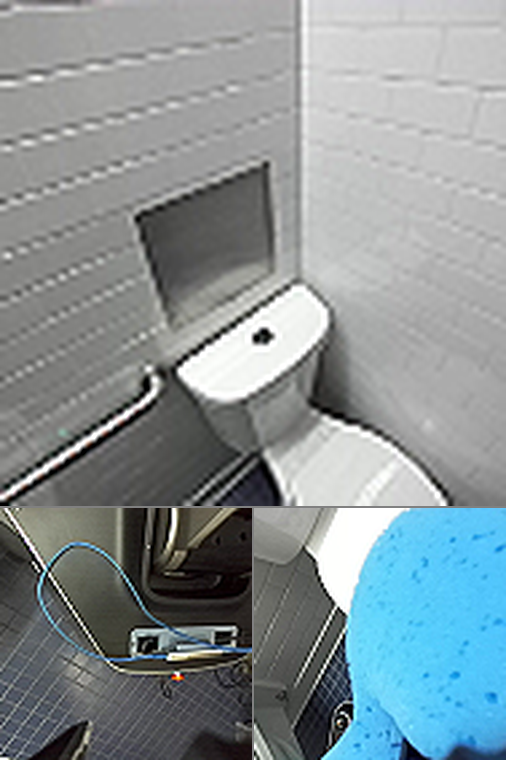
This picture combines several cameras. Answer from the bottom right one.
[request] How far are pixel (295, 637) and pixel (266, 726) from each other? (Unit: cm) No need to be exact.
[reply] 38
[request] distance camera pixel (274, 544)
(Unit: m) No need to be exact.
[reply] 0.60
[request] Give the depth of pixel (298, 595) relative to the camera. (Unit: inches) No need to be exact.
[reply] 36
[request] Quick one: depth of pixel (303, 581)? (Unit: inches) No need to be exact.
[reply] 36
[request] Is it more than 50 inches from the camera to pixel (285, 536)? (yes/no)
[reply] no
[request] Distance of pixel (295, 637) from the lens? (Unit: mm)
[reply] 1014
